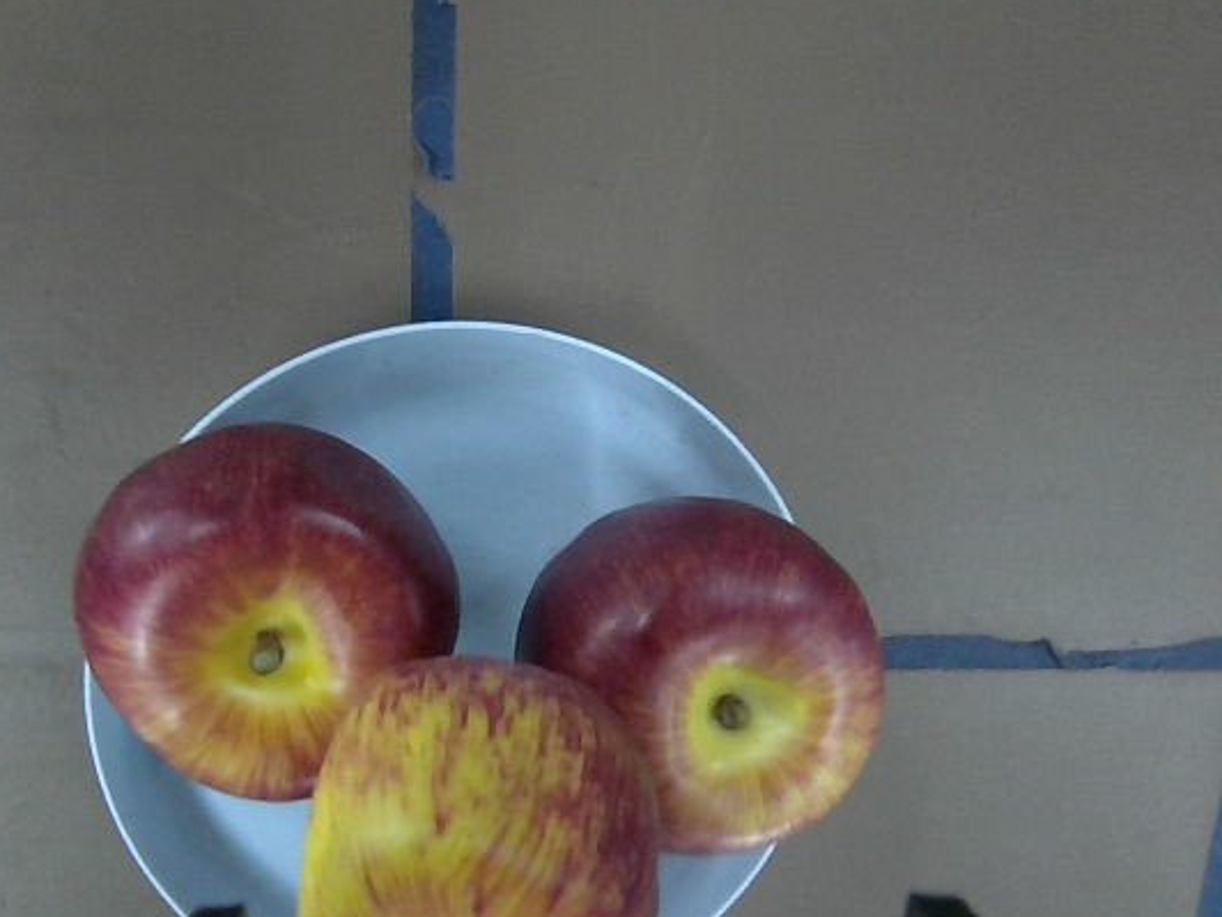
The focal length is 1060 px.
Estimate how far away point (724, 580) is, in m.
0.207
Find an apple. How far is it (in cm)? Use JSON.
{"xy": [260, 568], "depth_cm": 19.9}
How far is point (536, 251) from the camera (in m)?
0.257
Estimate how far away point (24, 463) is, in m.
0.259
